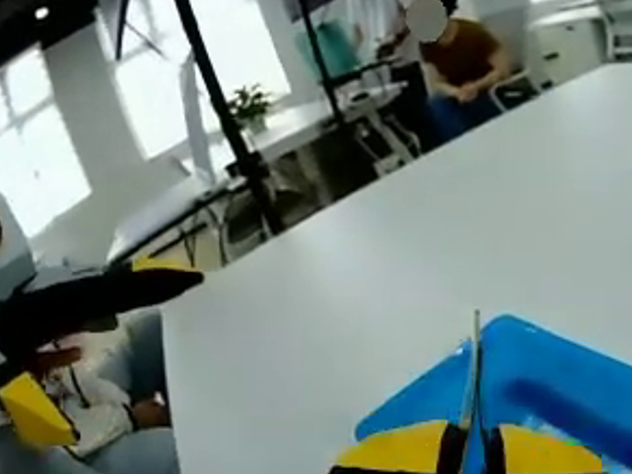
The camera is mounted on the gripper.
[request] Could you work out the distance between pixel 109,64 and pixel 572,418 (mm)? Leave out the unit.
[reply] 4466
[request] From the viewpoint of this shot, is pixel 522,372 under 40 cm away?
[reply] yes
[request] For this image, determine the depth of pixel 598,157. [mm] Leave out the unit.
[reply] 506
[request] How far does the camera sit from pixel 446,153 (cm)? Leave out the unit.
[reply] 79.7
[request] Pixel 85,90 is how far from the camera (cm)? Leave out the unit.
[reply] 377.4
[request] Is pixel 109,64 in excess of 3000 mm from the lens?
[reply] yes
